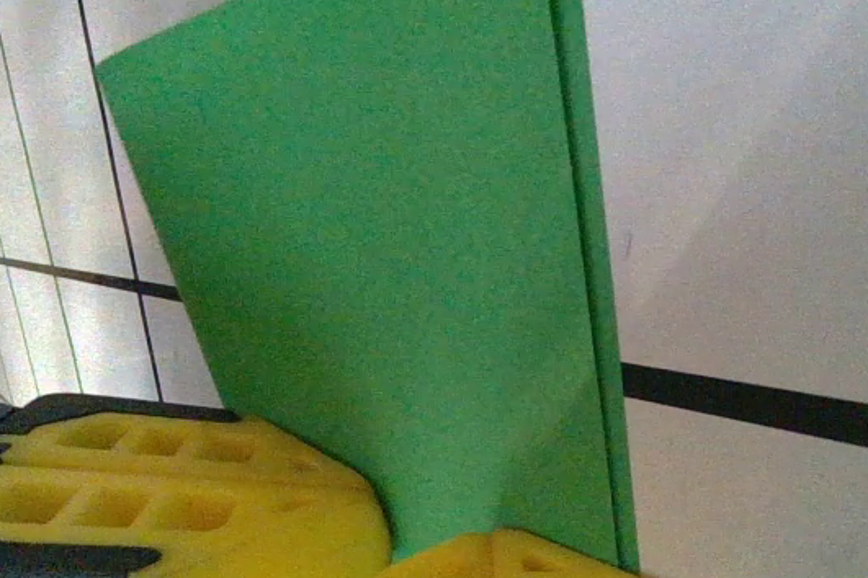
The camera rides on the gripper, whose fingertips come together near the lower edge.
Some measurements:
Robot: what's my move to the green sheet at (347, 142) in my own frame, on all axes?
left 2.1cm, up 5.6cm and forward 2.5cm
